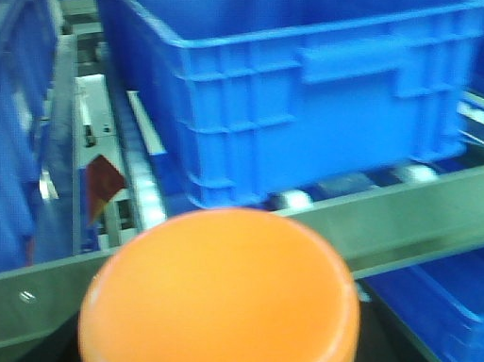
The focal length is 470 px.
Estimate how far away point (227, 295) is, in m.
0.080
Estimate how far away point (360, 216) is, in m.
0.450
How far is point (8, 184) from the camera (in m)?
0.375
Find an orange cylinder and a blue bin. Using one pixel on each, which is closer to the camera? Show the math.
Orange cylinder: pixel (219, 324), depth: about 7.6 cm
Blue bin: pixel (312, 89), depth: about 42.8 cm
Compare the depths: 7.6 < 42.8
Closer: orange cylinder
